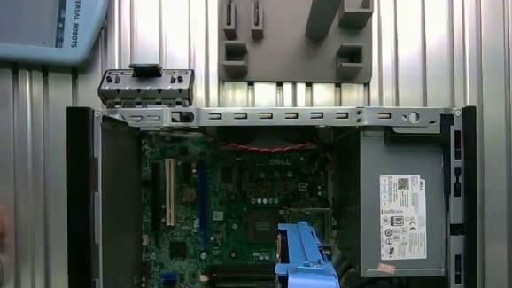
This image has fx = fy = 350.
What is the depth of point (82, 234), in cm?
30.1
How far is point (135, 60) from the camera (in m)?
0.472
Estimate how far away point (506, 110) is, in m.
0.484
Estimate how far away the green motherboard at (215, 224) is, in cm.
45.6
